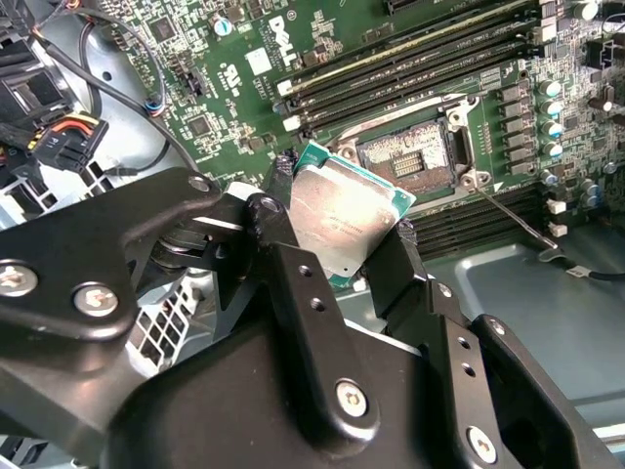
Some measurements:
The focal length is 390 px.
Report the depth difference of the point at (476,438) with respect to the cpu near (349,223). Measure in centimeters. -8.2 cm.
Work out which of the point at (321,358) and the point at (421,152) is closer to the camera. The point at (321,358).
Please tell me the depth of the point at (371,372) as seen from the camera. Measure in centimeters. 7.9 cm.
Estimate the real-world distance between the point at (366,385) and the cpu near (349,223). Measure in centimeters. 8.7 cm.
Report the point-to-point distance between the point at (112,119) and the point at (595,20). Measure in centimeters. 30.1 cm.
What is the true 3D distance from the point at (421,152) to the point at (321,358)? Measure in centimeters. 21.4 cm.
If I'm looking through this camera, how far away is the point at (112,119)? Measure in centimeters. 26.0 cm.
